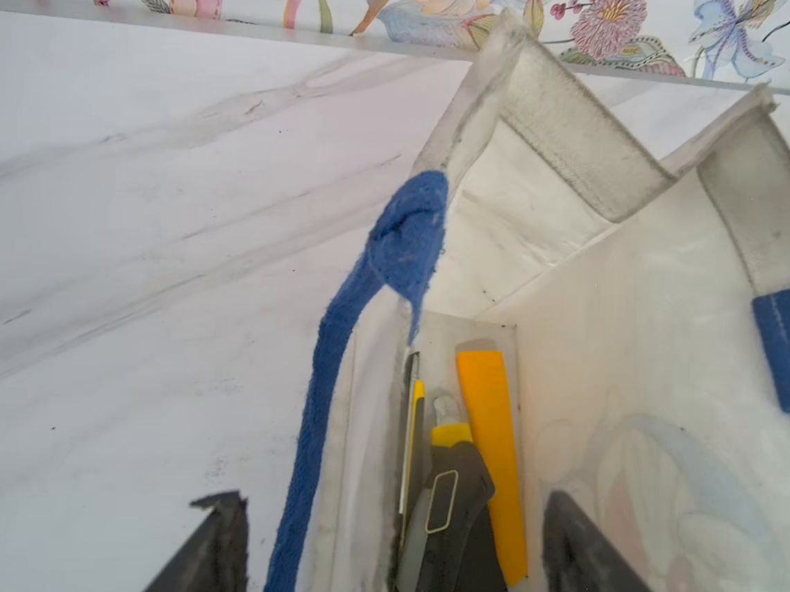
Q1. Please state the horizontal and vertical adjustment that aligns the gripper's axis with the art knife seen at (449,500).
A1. right: 2.8 cm, down: 14.3 cm

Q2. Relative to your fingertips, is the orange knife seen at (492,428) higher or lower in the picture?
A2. higher

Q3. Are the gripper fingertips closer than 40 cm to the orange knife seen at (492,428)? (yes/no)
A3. yes

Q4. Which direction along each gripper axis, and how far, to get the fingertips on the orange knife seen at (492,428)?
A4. right: 6.1 cm, down: 14.3 cm, forward: 16.2 cm

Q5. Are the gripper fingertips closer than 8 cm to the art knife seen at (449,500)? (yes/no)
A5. no

